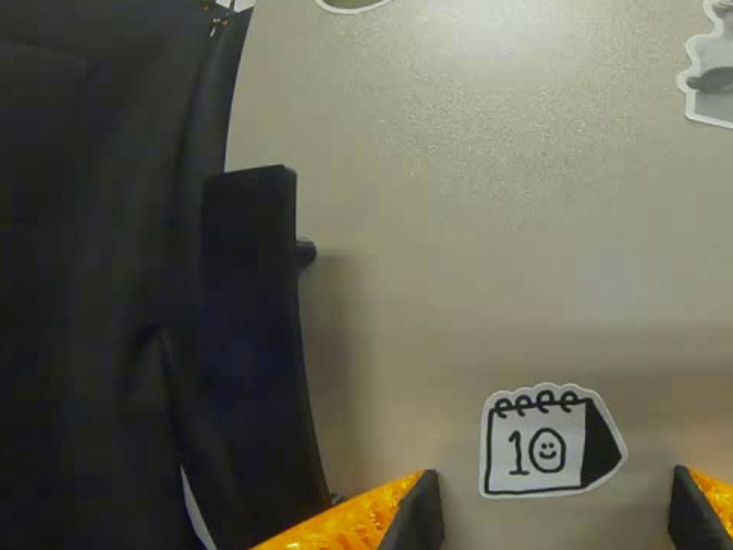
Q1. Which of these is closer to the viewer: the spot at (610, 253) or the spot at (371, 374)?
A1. the spot at (610, 253)

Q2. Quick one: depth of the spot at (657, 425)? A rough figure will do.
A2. 0.12 m

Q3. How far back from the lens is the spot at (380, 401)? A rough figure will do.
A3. 0.15 m

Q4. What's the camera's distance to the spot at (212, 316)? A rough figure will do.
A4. 0.14 m

